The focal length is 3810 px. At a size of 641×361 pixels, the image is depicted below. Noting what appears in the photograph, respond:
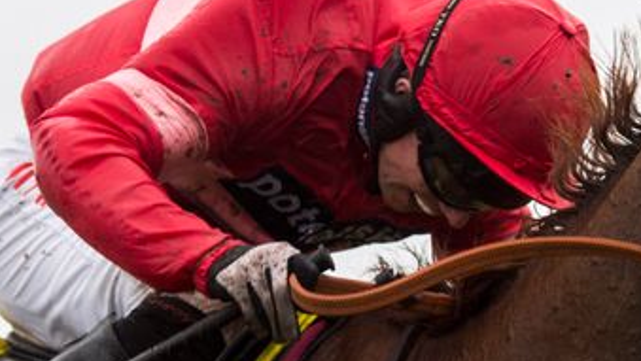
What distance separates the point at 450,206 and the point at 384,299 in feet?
5.05

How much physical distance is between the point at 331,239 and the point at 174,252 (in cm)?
247

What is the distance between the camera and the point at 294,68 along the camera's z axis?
30.5 ft

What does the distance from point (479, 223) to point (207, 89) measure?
159 centimetres

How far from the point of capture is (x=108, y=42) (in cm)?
1025

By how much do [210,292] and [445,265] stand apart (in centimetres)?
51

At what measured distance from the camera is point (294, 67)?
930cm

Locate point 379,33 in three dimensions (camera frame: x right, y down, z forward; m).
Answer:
(0.15, -0.37, 9.63)

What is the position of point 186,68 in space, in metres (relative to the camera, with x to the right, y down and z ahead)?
(-0.31, -0.26, 8.88)

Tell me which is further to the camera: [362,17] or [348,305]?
[362,17]

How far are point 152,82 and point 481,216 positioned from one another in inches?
64.6

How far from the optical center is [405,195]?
971 cm

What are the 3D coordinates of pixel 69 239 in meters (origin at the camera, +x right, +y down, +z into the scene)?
(-0.67, 0.16, 10.24)

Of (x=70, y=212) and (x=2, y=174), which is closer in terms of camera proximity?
(x=70, y=212)

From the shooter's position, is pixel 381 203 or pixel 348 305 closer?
pixel 348 305

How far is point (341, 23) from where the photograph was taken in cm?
951

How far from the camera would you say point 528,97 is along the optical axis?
906 cm

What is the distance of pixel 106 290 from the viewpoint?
387 inches

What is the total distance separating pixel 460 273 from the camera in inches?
325

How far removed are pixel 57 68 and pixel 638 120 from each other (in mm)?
2461

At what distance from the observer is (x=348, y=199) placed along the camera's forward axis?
10.2 m
